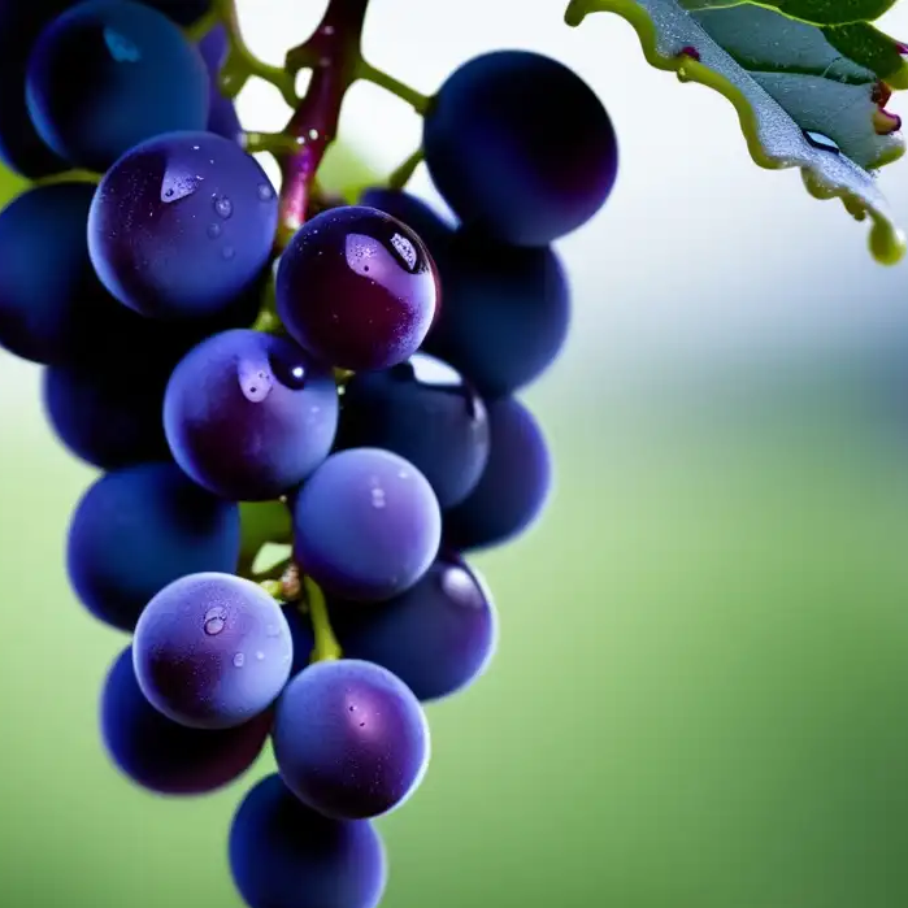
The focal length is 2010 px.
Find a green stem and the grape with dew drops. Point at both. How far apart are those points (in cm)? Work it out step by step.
Green stem: at (321, 624), depth ≈ 17.5 cm
Grape with dew drops: at (170, 741), depth ≈ 17.9 cm
Gap across the image ≈ 1.7 cm
Depth gap = 17.9 - 17.5 = 0.4 cm
Straight-line distance = sqrt(gap across the image^2 + depth gap^2) = sqrt(1.7^2 + 0.4^2) = 1.7 cm
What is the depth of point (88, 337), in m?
0.183
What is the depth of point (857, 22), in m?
0.175
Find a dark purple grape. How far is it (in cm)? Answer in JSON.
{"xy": [521, 147], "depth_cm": 18.0}
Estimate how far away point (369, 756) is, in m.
0.164
